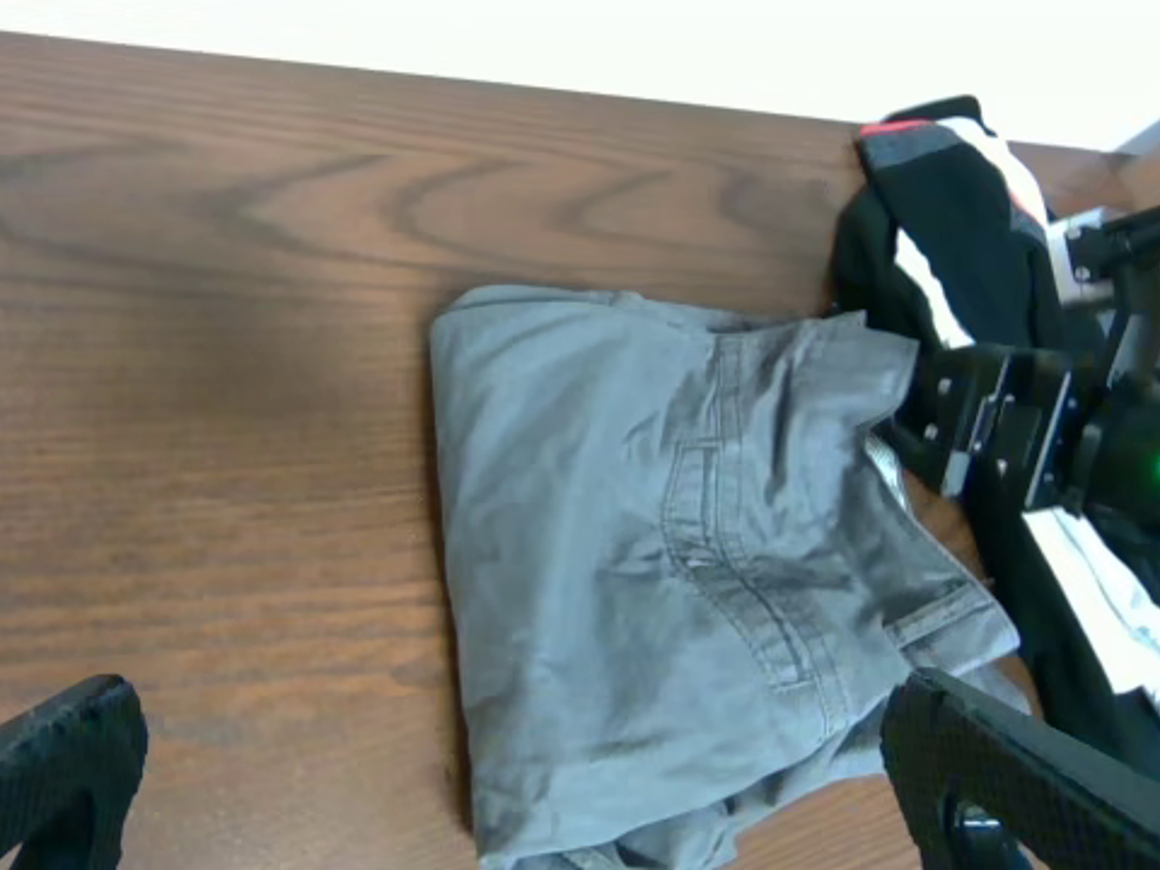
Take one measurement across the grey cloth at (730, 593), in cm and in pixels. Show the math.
Physical span ≈ 28.4 cm
Edge pixels: (709, 310), (748, 826)
Span in the image = sqrt((748 - 709)^2 + (826 - 310)^2) = 517 px
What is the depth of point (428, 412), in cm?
39.3
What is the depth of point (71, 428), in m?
0.326
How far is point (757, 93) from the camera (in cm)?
58.1
